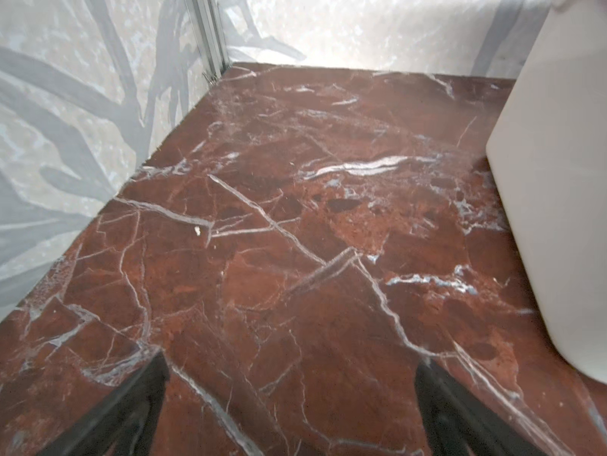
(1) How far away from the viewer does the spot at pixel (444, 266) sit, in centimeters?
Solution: 18.1 centimeters
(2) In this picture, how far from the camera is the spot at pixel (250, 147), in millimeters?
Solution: 265 millimeters
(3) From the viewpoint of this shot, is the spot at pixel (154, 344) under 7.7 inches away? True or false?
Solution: true
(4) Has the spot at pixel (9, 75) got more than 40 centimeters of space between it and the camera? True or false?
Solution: false
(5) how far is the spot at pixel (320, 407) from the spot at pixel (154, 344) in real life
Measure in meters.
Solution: 0.105 meters
